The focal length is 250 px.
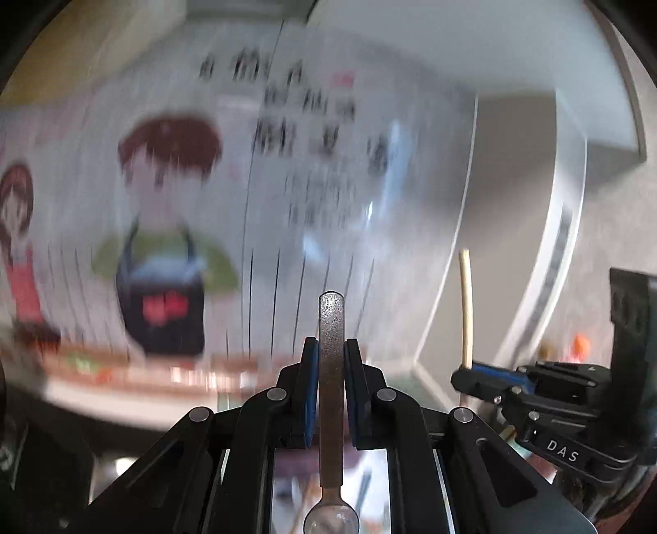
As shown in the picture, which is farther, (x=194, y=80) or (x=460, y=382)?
(x=194, y=80)

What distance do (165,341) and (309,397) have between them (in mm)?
405

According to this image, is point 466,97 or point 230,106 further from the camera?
point 466,97

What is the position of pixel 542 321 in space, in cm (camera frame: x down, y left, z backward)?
(8.8, -42.8, -36.9)

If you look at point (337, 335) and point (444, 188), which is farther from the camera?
point (444, 188)

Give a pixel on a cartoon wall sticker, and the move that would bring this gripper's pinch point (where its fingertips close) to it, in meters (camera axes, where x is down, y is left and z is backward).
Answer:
[164, 247], offset (-0.080, 0.242, -0.183)

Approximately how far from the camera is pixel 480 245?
1.347 ft

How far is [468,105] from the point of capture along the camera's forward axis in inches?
14.33

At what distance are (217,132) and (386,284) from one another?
378mm

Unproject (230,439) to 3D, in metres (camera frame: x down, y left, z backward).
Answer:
(0.050, 0.031, -0.062)

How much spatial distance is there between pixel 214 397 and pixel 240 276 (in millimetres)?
261

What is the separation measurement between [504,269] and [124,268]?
622 millimetres

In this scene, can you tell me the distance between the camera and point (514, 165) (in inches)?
12.54

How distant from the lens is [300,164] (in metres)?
0.333

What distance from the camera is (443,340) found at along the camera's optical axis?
19.51 inches

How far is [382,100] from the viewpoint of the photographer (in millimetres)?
325

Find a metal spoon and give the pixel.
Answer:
(331, 394)

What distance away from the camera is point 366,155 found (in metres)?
0.356

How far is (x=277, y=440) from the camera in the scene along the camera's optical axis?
0.063 meters

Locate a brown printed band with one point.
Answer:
[144,370]
